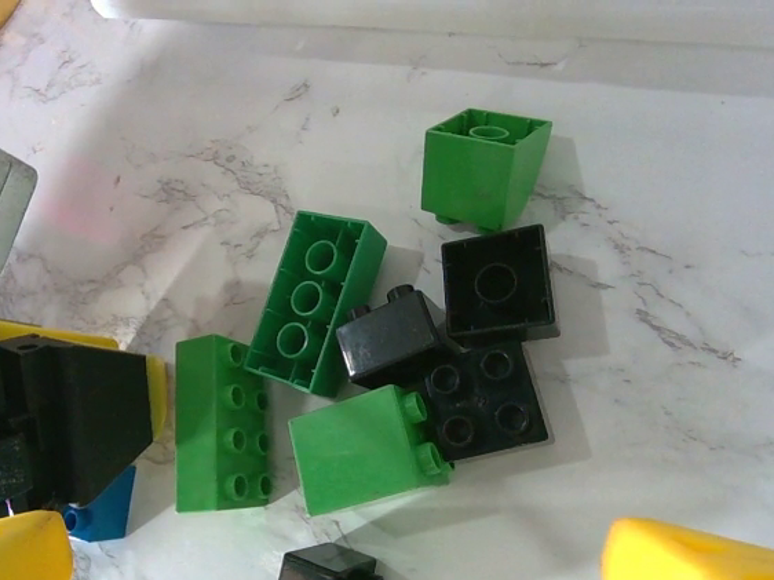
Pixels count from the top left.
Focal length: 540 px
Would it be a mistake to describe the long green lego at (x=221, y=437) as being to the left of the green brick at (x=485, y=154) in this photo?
No
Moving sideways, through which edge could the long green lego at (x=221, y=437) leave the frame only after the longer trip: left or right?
Right
